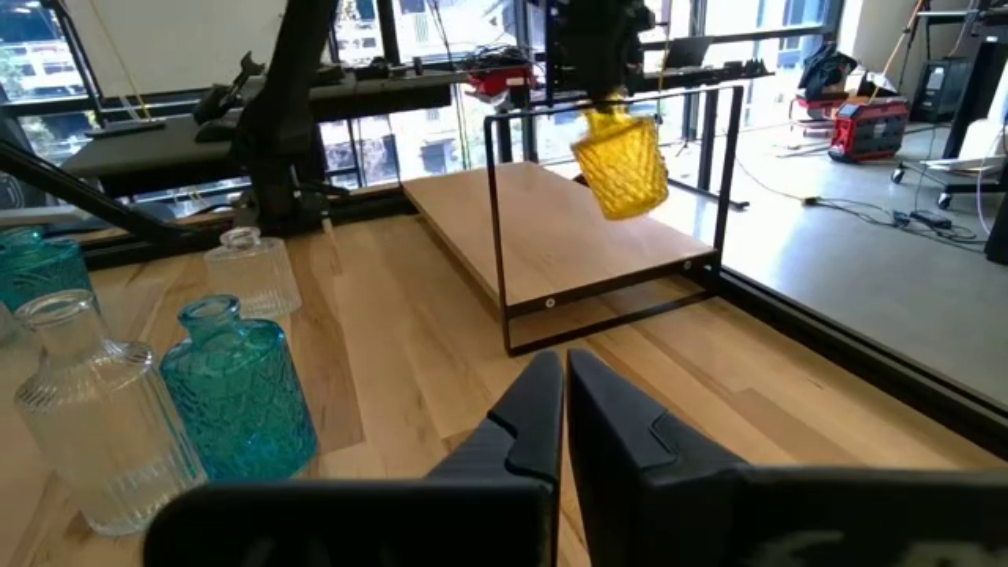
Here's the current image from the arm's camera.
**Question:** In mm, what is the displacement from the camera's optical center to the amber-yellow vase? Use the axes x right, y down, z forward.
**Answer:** (88, -103, 429)

